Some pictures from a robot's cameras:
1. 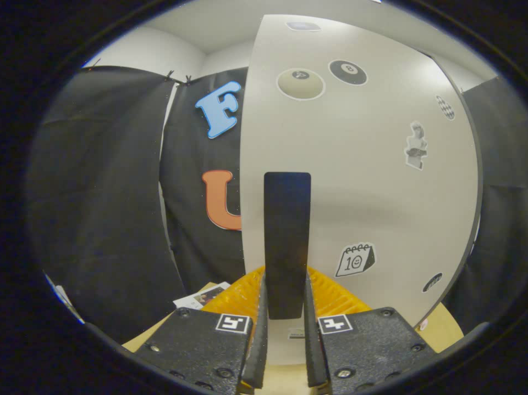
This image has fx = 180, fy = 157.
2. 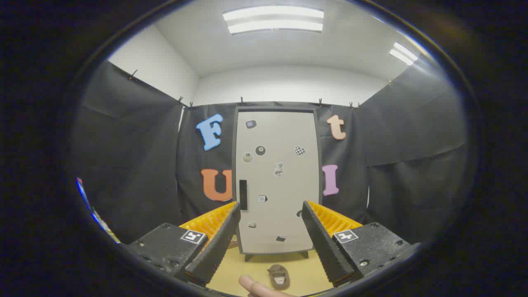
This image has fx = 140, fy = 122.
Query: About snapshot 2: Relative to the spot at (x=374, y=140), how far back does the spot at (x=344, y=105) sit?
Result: 41.2 cm farther.
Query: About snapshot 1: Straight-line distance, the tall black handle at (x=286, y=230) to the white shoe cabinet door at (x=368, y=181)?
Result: Somewhere around 9.4 cm.
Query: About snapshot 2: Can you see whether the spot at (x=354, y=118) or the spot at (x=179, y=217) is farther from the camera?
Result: the spot at (x=354, y=118)
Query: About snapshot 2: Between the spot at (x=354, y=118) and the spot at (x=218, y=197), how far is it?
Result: 161.0 cm
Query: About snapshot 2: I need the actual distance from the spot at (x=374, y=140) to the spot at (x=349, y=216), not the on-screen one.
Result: approx 91.3 cm
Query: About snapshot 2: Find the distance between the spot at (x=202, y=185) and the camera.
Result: Close to 112.8 cm.
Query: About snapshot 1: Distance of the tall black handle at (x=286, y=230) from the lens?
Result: The camera is 12.0 cm from the tall black handle at (x=286, y=230).
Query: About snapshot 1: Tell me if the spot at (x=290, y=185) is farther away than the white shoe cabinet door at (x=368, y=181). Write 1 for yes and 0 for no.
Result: 0
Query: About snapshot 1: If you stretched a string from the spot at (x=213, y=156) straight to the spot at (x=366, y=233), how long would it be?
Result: Estimated: 88.2 cm.
